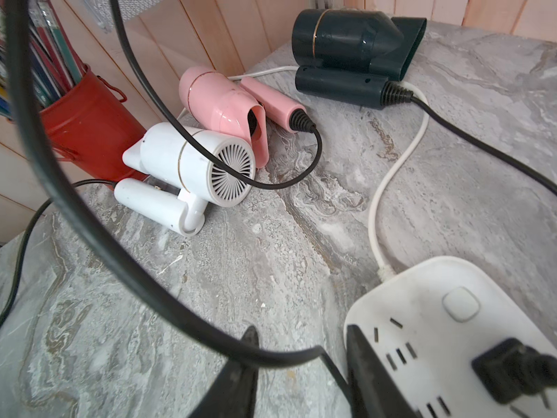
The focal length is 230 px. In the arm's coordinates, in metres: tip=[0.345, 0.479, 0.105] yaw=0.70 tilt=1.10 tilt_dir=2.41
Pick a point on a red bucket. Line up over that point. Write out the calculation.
Red bucket: at (91, 126)
Where the gripper would land: (336, 358)
Error right in the picture ≈ -0.242 m
Error up in the picture ≈ 0.199 m
Picture right, in the arm's axes = (cos(yaw), sin(yaw)) = (cos(0.70), sin(0.70)) = (0.765, 0.644)
Picture up, in the arm's axes = (-sin(yaw), cos(yaw)) = (-0.644, 0.765)
Move = error right × picture right + error up × picture up = -0.242 × (0.765, 0.644) + 0.199 × (-0.644, 0.765) = (-0.313, -0.004) m
Goal = tip + move = (0.345, 0.479) + (-0.313, -0.004) = (0.032, 0.475) m
Distance to move = √((-0.313)² + (-0.004)²) = 0.313 m
Lined up before moving (within 0.02 m)? 0.313 ≥ 0.02, so no
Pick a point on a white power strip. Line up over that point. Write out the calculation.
White power strip: at (439, 314)
Where the gripper would land: (336, 358)
Error right in the picture ≈ 0.066 m
Error up in the picture ≈ 0.018 m
Picture right, in the arm's axes = (cos(yaw), sin(yaw)) = (cos(0.70), sin(0.70)) = (0.765, 0.644)
Picture up, in the arm's axes = (-sin(yaw), cos(yaw)) = (-0.644, 0.765)
Move = error right × picture right + error up × picture up = 0.066 × (0.765, 0.644) + 0.018 × (-0.644, 0.765) = (0.039, 0.056) m
Goal = tip + move = (0.345, 0.479) + (0.039, 0.056) = (0.384, 0.535) m
Distance to move = √(0.039² + 0.056²) = 0.068 m
Lined up before moving (within 0.02 m)? 0.068 ≥ 0.02, so no
